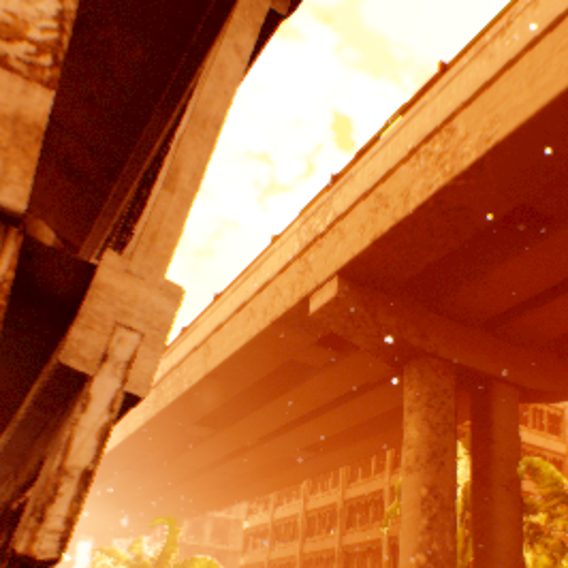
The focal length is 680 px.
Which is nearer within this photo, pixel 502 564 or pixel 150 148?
pixel 150 148

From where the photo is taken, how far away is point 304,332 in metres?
24.3

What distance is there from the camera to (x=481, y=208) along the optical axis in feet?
57.8

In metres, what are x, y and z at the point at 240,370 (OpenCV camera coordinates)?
(-1.73, 3.69, 27.76)

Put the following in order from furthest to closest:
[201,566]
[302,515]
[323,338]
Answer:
[302,515], [201,566], [323,338]

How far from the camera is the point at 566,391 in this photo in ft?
79.5

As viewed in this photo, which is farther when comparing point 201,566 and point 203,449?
point 203,449

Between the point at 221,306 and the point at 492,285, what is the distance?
11.7 meters

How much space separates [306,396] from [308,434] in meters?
5.30

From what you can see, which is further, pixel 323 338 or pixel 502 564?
pixel 323 338

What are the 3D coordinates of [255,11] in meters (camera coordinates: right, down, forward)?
(-0.17, -1.75, 5.05)

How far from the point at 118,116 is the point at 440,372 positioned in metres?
17.0

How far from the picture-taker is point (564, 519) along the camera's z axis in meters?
20.4

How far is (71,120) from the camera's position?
682 centimetres

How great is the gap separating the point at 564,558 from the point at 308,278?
40.7ft

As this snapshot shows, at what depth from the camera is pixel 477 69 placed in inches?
662

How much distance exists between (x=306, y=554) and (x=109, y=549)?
16316mm

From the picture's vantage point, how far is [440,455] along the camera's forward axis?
20223 mm

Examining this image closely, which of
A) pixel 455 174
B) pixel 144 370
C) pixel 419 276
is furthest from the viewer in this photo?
pixel 419 276

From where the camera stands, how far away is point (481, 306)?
21664 millimetres

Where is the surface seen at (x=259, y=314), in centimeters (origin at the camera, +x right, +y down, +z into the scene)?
(-82, 131, 2491)

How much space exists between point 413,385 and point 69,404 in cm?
1883

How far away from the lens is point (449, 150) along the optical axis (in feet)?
56.2
